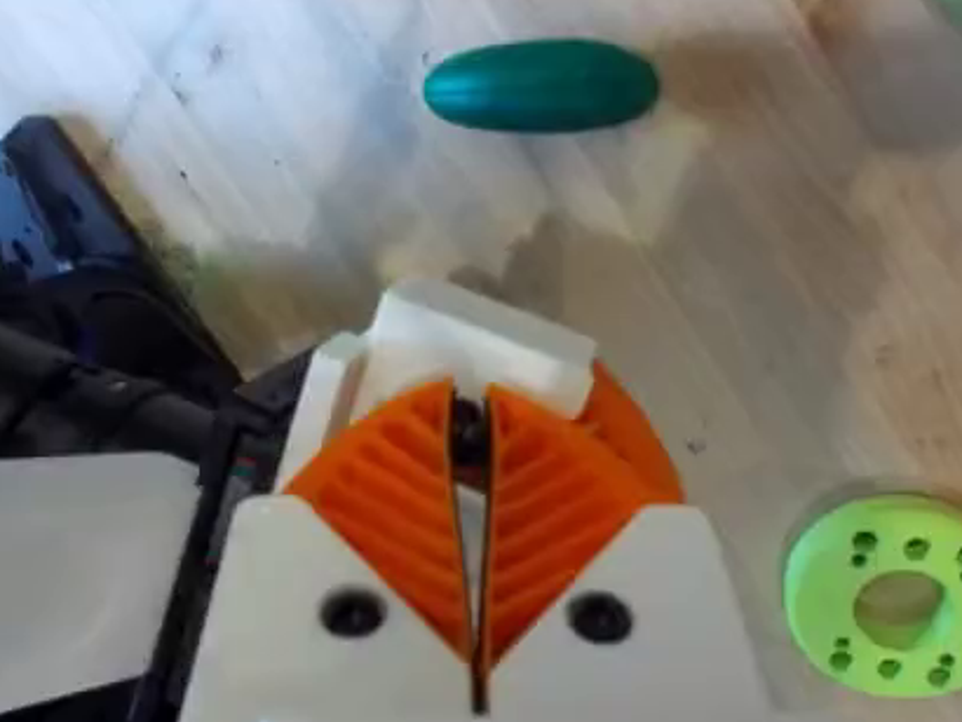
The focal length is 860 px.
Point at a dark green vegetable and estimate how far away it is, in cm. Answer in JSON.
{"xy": [540, 87], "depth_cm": 31.8}
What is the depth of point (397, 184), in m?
0.38
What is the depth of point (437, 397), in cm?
17.2
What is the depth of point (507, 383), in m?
0.21
